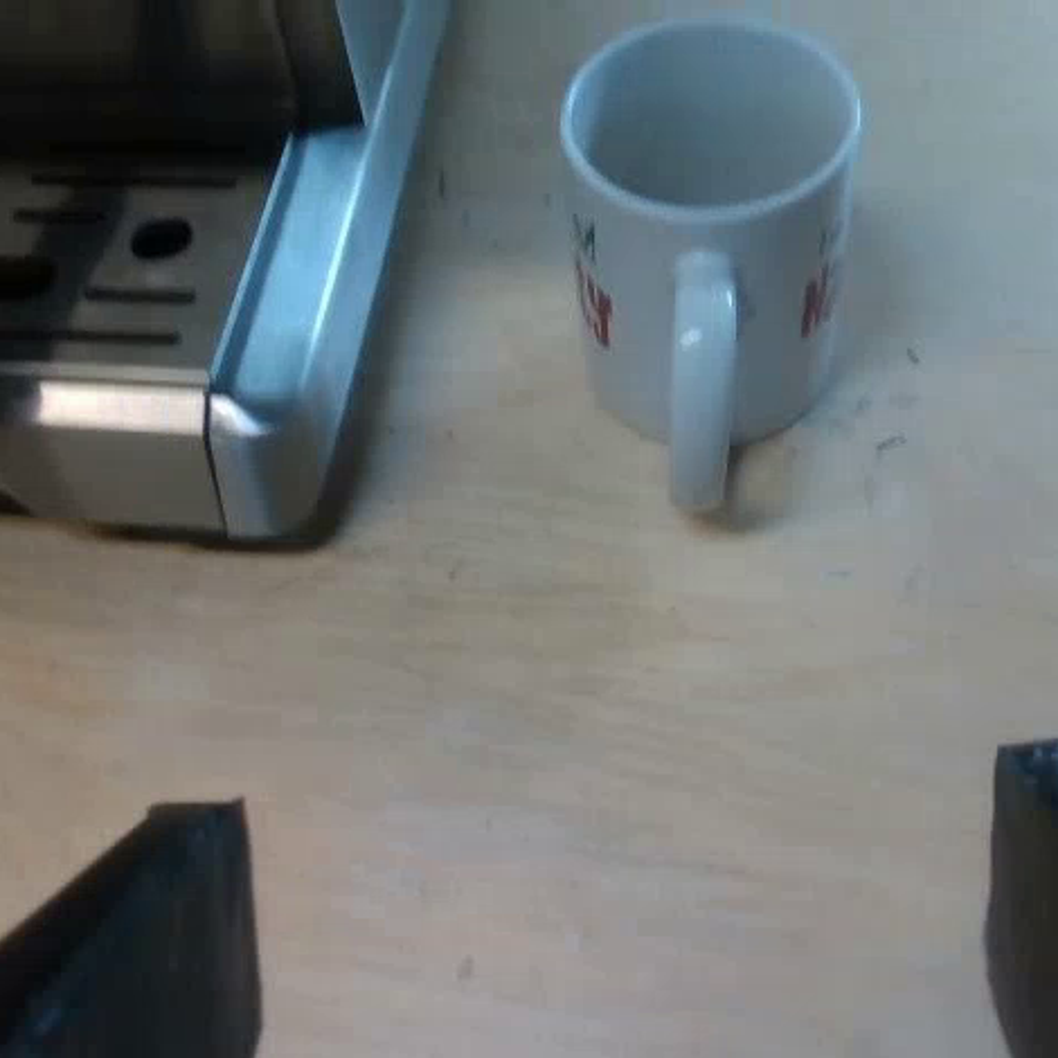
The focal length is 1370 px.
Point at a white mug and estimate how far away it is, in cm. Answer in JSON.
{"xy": [712, 237], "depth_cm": 35.6}
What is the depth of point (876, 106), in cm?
51.7
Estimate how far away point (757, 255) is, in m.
0.364
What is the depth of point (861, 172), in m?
0.498
